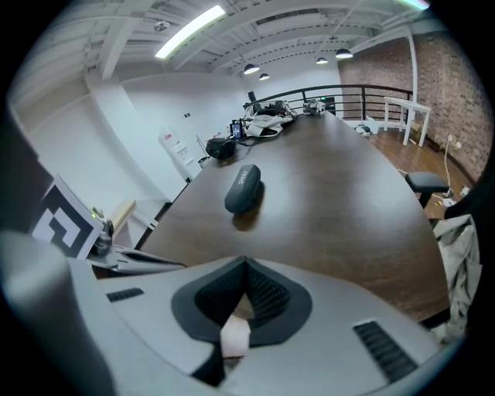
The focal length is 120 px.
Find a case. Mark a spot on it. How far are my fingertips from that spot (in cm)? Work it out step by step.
Where the fingertips would meet: at (239, 250), depth ≈ 10.7 cm
Case: at (244, 188), depth ≈ 26.2 cm
Ahead = object depth − fingertip depth = 26.2 − 10.7 = 15.5 cm
Right of the fingertips ≈ 0.2 cm
Down from the fingertips ≈ -7.1 cm
Total distance = √(ahead² + right² + down²) = √(15.5² + 0.2² + (-7.1)²) = 17.0 cm
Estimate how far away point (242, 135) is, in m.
0.782
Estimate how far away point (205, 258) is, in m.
0.225
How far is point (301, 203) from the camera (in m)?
0.236
